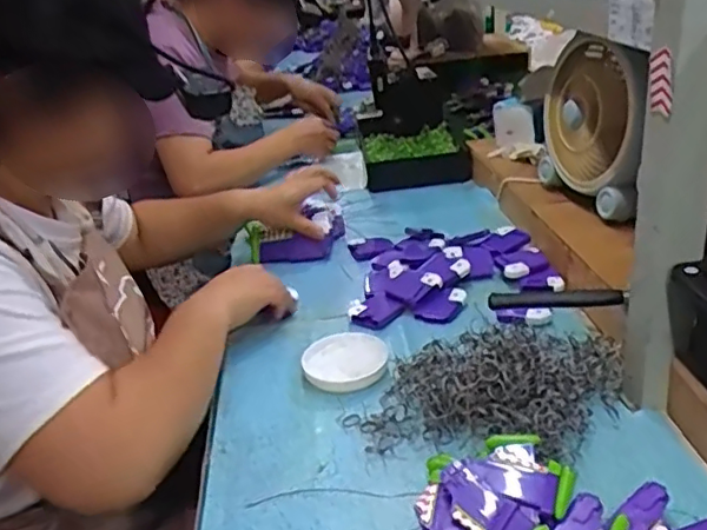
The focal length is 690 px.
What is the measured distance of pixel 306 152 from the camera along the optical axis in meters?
1.391

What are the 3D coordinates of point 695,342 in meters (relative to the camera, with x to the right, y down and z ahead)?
(0.278, 0.063, 0.557)

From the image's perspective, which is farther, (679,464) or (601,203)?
(601,203)

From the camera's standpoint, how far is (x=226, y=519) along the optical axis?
572 millimetres

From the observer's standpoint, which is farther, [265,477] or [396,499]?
[265,477]

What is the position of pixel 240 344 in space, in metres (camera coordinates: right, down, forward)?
(-0.135, 0.096, 0.827)

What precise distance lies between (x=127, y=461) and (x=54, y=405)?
0.079 m

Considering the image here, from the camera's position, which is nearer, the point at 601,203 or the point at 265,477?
the point at 265,477

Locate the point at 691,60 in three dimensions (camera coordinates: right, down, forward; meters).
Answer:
(0.241, -0.146, 0.490)

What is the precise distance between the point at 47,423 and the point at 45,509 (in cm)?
20.4

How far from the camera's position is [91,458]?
568mm

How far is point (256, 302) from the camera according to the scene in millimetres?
784

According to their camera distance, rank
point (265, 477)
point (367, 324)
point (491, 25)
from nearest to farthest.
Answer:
point (265, 477) < point (367, 324) < point (491, 25)

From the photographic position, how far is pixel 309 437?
2.151ft

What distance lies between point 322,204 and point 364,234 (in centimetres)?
8.6

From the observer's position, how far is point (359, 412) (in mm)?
665

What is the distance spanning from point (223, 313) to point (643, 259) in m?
0.431

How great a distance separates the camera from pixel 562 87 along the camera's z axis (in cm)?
91.9

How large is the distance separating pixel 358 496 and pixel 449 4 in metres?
1.882

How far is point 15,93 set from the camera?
68.4 cm

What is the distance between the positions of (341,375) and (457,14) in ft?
5.727

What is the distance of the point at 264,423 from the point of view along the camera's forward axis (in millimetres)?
683

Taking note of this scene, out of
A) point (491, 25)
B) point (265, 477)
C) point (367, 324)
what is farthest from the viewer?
point (491, 25)
